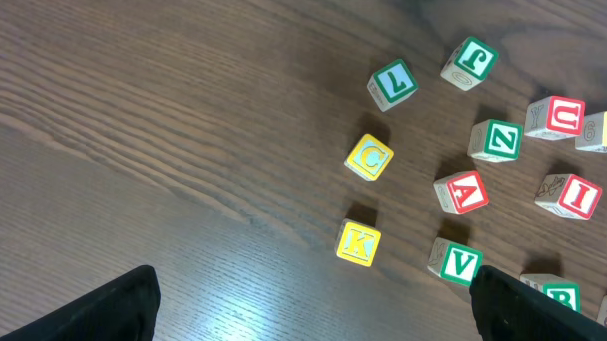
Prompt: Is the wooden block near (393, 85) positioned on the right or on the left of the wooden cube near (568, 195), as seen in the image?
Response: Left

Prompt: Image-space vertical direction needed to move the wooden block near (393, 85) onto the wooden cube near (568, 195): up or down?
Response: Down

